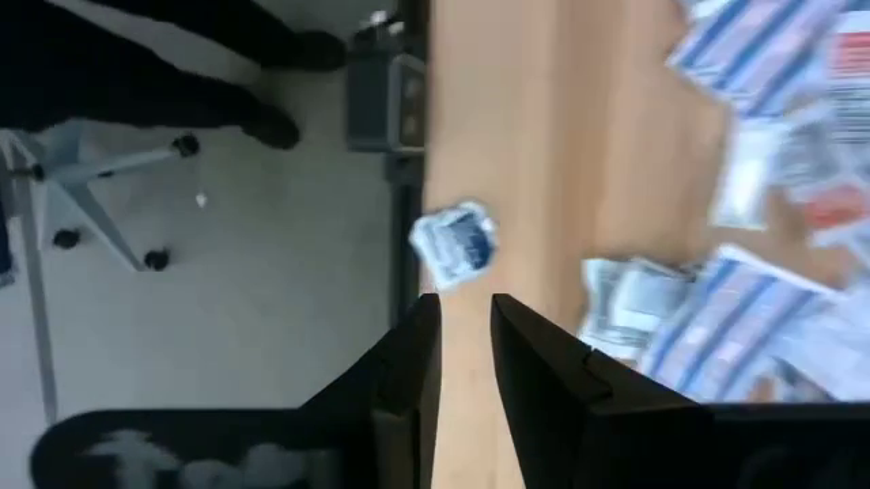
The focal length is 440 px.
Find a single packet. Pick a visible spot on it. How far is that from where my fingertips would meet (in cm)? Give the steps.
Where the fingertips would meet: at (476, 319), depth ≈ 10.9 cm
Single packet: at (456, 245), depth ≈ 25.4 cm
Ahead = object depth − fingertip depth = 25.4 − 10.9 = 14.5 cm
Right of the fingertips ≈ 0.2 cm
Down from the fingertips ≈ -1.8 cm
Straight-line distance = √(ahead² + right² + down²) = √(14.5² + 0.2² + (-1.8)²) = 14.6 cm
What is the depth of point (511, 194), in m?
0.243
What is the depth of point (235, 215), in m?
1.237
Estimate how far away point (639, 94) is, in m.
0.218
